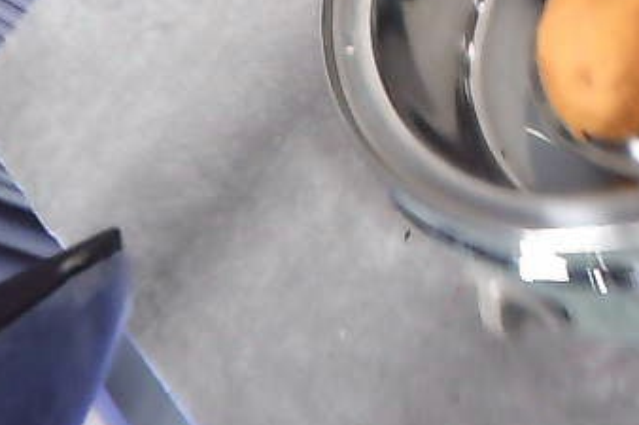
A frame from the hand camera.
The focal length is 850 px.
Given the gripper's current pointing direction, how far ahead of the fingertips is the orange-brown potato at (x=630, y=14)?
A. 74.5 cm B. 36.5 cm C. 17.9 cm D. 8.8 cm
C.
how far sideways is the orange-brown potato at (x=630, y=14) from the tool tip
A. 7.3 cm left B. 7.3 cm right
B.
